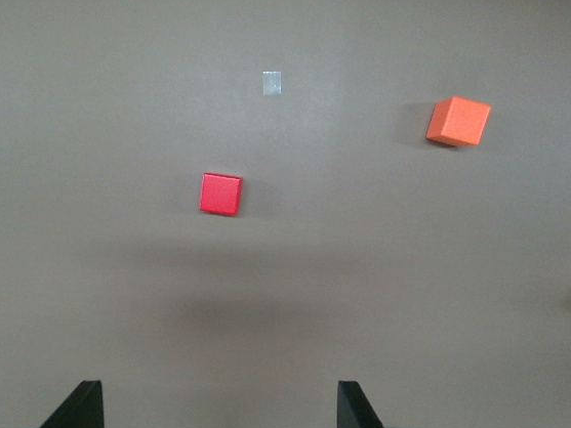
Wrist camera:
Input: If this photo were mirrored left to right, would the orange cube at pixel 458,122 end up on the right half?
Output: No.
Input: Trimming the image from the bottom edge upward, which of the orange cube at pixel 458,122 or the red block at pixel 220,188 stays visible longer?
Output: The orange cube.
Input: After spinning the image a full circle, would the orange cube at pixel 458,122 lie right or left of centre?
Output: Right.
Input: Scanning this photo from bottom to top, which of the orange cube at pixel 458,122 or the red block at pixel 220,188 do you reach last?
Output: The orange cube.
